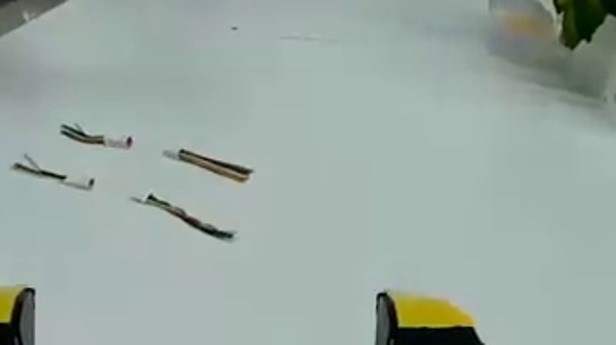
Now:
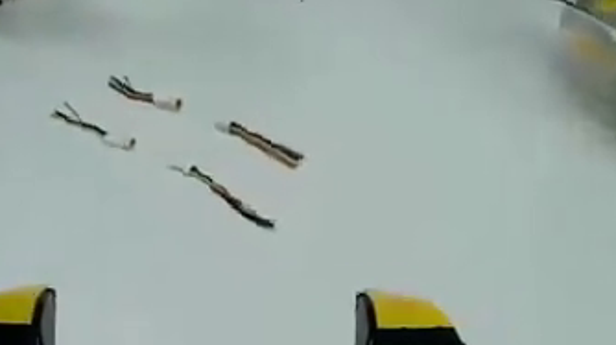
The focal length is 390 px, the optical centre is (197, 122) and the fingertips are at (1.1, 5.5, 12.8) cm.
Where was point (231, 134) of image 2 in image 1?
[181, 160]
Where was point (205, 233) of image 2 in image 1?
[167, 255]
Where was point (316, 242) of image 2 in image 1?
[274, 247]
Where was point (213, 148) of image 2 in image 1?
[165, 175]
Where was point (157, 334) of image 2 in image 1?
out of view
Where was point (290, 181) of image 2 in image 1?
[242, 194]
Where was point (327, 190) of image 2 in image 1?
[279, 198]
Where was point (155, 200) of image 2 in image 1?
[117, 231]
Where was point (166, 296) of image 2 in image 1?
[140, 315]
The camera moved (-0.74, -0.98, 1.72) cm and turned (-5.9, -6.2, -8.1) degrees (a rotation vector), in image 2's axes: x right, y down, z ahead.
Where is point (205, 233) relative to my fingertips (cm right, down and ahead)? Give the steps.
In image 1: (167, 255)
Lens distortion: too large to triangulate
Depth by eye ≈ 24.6 cm
Right of the camera ≈ 0.5 cm
Down from the camera ≈ 7.2 cm
Offset = (right, down, depth) - fingertips = (0.5, 7.2, 24.6) - (1.1, 5.5, 12.8) = (-0.6, 1.7, 11.8) cm
Between the fingers? no
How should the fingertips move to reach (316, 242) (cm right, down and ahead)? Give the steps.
In image 1: (274, 247)
Lens distortion: small
Without the rotation = (274, 247) rotated by (5.9, 6.2, 8.1) degrees = (300, 219)
Disparity in y = 219 - 242 = -23 px
Pixels from centre = 219 - 122 = 97 px
Depth = (focal length × move down - pixels from centre × move ahead) / disparity = (390 × (-0.98) - 97 × 1.72) / (-23) = (-382.2 - 166.84) / (-23) = -549.04 / (-23) = 23.9 cm
Right of the camera ≈ 7.8 cm
Down from the camera ≈ 7.9 cm
Offset = (right, down, depth) - fingertips = (7.8, 7.9, 23.9) - (1.1, 5.5, 12.8) = (6.7, 2.4, 11.1) cm
Between the fingers? no
